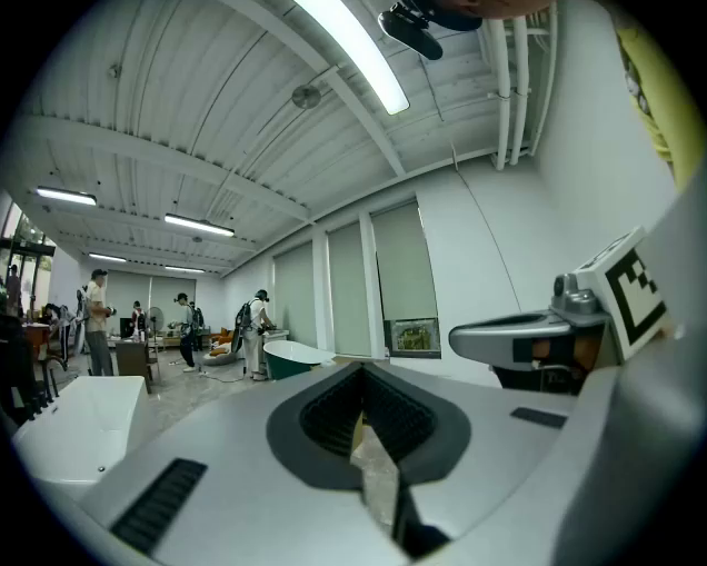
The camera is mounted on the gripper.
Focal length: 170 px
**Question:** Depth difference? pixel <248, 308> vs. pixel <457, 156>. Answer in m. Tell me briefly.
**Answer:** It's 1.13 meters deeper.

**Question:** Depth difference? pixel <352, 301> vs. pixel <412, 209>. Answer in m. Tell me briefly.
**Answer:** It's 0.36 meters deeper.

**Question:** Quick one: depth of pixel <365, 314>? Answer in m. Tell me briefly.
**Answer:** Close to 2.38 meters.

